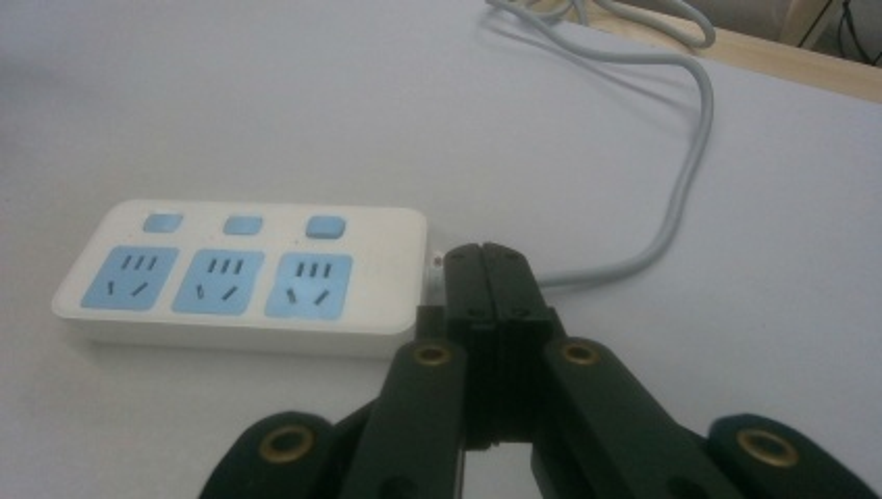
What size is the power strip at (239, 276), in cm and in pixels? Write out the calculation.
True span ~ 16.6 cm
Endpoints: (70, 270), (424, 284)
Apparent span = sqrt((424 - 70)**2 + (284 - 270)**2) = 354 px
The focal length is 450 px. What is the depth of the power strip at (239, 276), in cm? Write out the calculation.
Distance from the camera = focal length * true span / apparent span = 450 * 16.6 / 354 = 21.1 cm
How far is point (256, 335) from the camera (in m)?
0.198
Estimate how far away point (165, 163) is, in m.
0.295
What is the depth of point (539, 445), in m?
0.076
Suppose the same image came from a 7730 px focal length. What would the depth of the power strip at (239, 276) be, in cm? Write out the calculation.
Distance from the camera = focal length * true span / apparent span = 7730 * 16.6 / 354 = 362.5 cm
